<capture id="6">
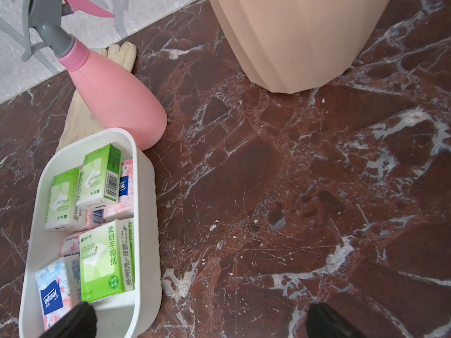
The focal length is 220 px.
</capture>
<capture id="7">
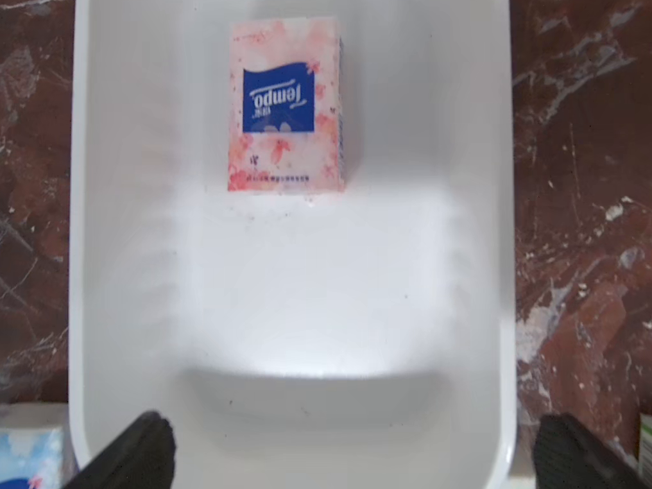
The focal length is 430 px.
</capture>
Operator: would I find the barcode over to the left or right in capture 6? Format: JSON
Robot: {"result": "left"}
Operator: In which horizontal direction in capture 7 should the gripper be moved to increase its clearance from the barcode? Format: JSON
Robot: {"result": "left"}
